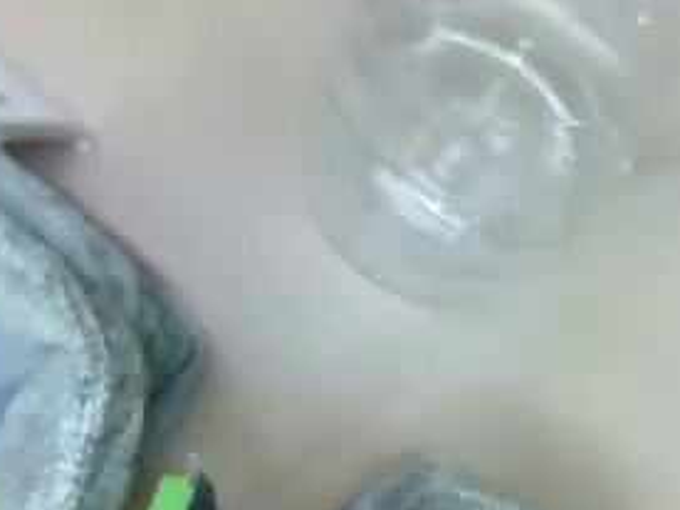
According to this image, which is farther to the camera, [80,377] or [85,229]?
[85,229]

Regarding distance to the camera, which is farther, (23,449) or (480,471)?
(480,471)

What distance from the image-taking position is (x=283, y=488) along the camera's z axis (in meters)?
0.251

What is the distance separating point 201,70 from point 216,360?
0.086 meters

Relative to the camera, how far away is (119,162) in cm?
26.1

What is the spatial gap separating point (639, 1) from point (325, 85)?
10.7 cm

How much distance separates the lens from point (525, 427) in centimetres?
25.6

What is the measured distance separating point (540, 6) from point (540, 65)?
0.066ft

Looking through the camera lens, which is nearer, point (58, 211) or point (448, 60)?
point (58, 211)

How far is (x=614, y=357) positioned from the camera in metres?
0.260

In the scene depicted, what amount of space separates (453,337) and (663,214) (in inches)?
3.03

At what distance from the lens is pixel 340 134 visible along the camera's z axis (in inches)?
10.42

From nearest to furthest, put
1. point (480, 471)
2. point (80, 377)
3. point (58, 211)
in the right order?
point (80, 377), point (58, 211), point (480, 471)

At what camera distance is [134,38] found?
0.266m

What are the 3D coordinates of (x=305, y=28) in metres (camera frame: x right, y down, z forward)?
(-0.011, -0.069, 0.268)

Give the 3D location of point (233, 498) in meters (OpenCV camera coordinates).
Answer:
(-0.031, 0.070, 0.251)

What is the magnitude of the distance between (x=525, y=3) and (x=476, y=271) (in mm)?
87

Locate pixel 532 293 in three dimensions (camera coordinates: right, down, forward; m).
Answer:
(0.057, 0.011, 0.261)

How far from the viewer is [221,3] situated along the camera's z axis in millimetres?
268

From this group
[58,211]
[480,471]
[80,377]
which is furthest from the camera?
[480,471]

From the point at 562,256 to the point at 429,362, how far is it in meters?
0.051

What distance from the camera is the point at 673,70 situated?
0.892ft

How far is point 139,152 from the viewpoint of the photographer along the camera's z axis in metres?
0.262
